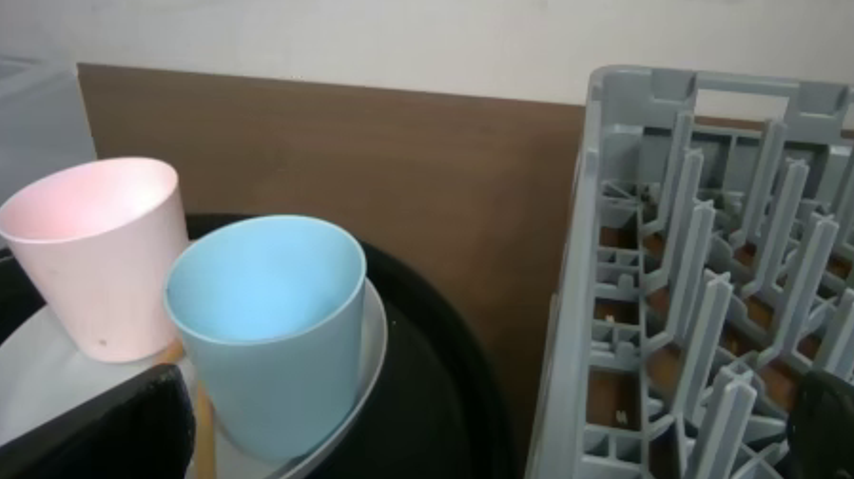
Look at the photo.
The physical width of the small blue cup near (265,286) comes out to 6.4 cm.
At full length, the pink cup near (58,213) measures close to 10.1 cm.
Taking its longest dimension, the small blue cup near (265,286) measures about 10.0 cm.
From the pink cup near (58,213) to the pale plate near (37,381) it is 8.1 cm.
